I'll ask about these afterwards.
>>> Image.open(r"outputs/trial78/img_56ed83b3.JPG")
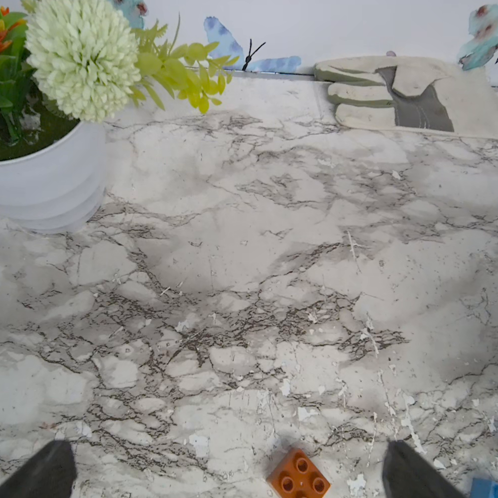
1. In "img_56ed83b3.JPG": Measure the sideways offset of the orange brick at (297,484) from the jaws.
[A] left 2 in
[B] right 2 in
[B]
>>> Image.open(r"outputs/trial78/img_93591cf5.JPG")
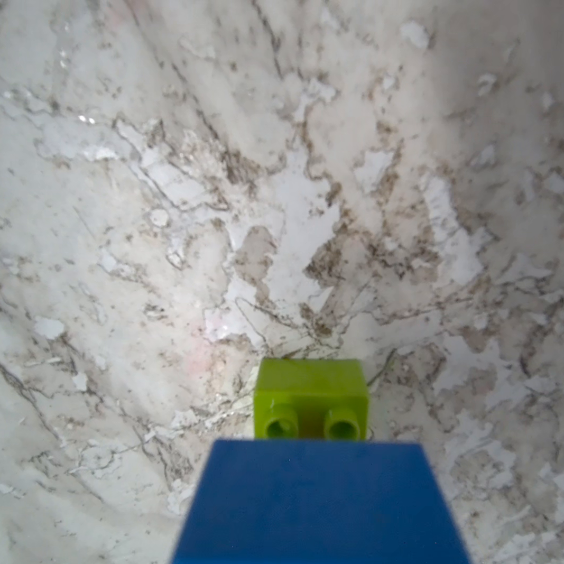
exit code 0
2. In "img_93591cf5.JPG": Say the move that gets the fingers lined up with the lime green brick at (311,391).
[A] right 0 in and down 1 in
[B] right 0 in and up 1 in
[B]
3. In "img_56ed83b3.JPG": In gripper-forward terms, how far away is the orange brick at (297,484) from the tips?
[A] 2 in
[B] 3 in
[B]
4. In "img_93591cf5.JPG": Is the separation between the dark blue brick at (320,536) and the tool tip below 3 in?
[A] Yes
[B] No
[A]
